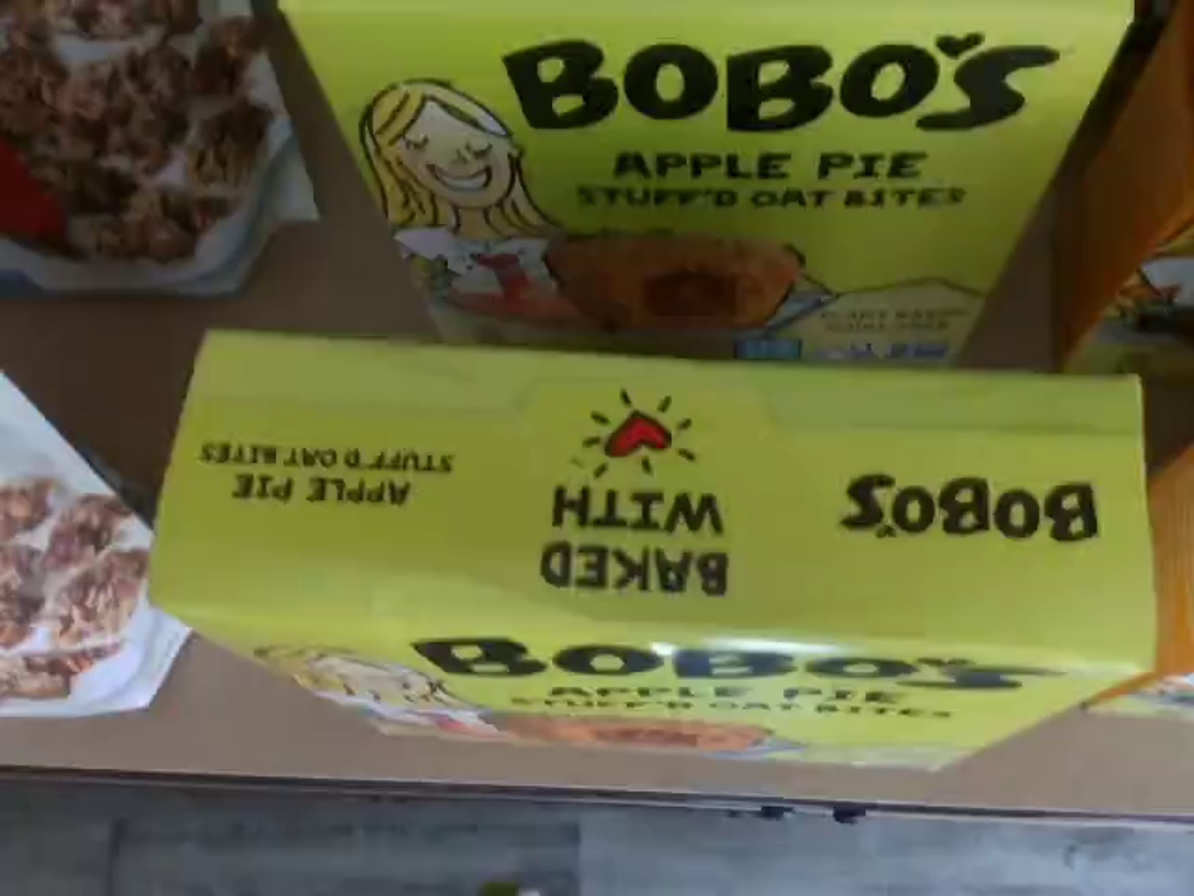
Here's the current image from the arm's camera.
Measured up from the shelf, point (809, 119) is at 12.2 cm.
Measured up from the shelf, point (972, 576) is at 15.4 cm.
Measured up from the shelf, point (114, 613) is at 4.8 cm.
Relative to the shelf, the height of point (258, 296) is 0.0 cm.
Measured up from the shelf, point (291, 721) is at 0.0 cm.
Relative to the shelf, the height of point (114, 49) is 9.6 cm.
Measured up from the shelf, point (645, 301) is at 4.5 cm.
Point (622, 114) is 12.3 cm above the shelf.
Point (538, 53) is 14.2 cm above the shelf.
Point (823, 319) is 3.5 cm above the shelf.
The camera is 32.4 cm above the shelf.
